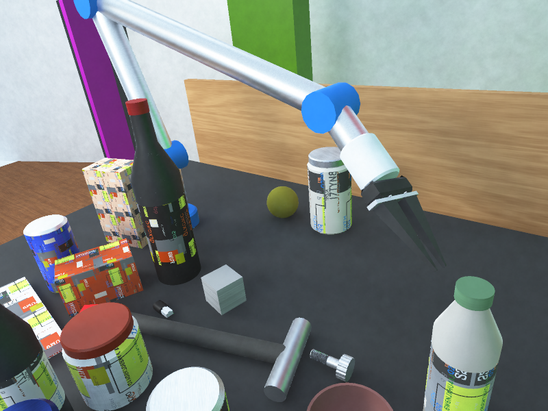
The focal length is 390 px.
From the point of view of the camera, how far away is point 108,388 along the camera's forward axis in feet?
1.448

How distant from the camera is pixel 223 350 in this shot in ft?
1.682

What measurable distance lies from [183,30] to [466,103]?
51.3 centimetres

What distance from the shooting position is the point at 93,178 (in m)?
0.739

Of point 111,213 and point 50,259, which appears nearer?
point 50,259

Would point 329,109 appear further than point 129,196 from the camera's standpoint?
No

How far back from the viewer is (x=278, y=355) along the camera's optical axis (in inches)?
19.08

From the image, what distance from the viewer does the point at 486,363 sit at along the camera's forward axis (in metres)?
0.337

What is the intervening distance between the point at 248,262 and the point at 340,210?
0.637 ft

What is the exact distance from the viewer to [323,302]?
59.2cm

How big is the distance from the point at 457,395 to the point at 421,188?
0.546 m

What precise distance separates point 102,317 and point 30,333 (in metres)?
0.081

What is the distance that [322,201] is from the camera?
721 mm

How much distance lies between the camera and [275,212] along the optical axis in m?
0.807

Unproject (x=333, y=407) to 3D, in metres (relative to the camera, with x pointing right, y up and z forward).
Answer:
(0.065, -0.218, 0.425)

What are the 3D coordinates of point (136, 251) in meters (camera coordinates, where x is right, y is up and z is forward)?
(-0.270, -0.089, 0.773)

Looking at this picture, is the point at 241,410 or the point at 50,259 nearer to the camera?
the point at 241,410
